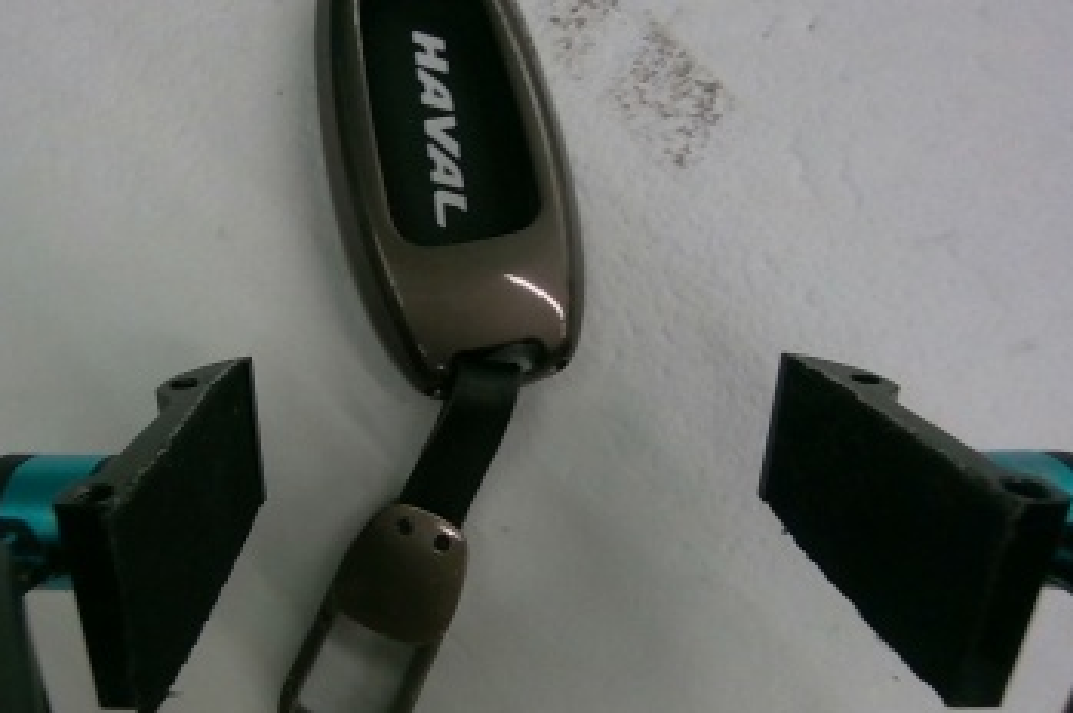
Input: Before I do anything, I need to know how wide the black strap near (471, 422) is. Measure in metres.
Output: 0.011 m
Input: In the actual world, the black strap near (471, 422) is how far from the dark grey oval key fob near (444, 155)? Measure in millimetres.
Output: 47 mm
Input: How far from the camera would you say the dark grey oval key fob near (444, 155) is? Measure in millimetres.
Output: 116 mm
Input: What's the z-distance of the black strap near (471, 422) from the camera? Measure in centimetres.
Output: 10.9 cm
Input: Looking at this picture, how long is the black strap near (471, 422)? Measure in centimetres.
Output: 2.7 cm
